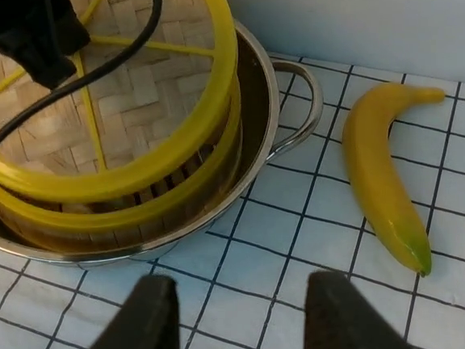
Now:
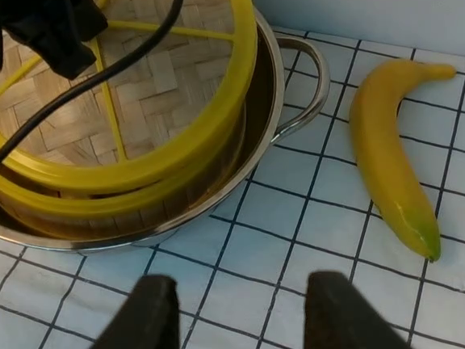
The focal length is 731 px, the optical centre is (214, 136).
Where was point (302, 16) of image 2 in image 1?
[296, 42]
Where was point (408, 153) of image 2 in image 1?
[399, 173]
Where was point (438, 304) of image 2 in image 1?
[430, 318]
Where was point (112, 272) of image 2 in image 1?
[111, 286]
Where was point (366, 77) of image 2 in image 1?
[358, 100]
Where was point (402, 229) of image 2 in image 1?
[394, 245]
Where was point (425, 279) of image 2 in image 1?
[416, 293]
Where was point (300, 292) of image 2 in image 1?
[296, 305]
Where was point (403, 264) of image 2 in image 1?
[395, 279]
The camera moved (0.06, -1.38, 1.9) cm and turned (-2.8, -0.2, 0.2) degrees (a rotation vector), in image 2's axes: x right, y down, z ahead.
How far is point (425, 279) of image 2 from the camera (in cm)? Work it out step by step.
Same point in image 1: (416, 293)
Lens distortion: small
Without the rotation = (416, 293) rotated by (2.8, 0.2, -0.2) degrees = (417, 255)
Parallax in y = 255 - 279 = -24 px
Pixels from centre = 255 - 136 = 119 px
Depth = (focal length * move down - pixels from centre * move ahead) / parallax = (731 * (-1.38) - 119 * 1.9) / (-24) = (-1008.78 - 226.1) / (-24) = -1234.88 / (-24) = 51.5 cm
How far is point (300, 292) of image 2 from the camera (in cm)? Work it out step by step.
Same point in image 1: (296, 305)
Lens distortion: small
Without the rotation = (296, 305) rotated by (2.8, 0.2, -0.2) degrees = (298, 268)
Parallax in y = 268 - 292 = -24 px
Pixels from centre = 268 - 136 = 132 px
Depth = (focal length * move down - pixels from centre * move ahead) / parallax = (731 * (-1.38) - 132 * 1.9) / (-24) = (-1008.78 - 250.8) / (-24) = -1259.58 / (-24) = 52.5 cm
